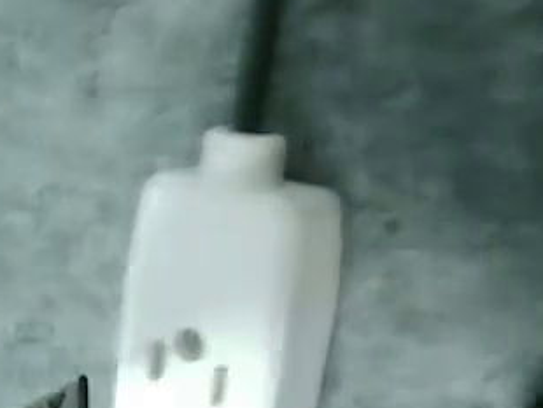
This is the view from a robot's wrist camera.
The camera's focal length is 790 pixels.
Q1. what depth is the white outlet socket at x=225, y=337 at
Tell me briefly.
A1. Somewhere near 12.7 cm.

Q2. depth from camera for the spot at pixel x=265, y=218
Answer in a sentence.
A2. I'd estimate 12.2 cm.

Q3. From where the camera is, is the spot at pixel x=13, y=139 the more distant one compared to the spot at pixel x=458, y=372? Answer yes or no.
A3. Yes

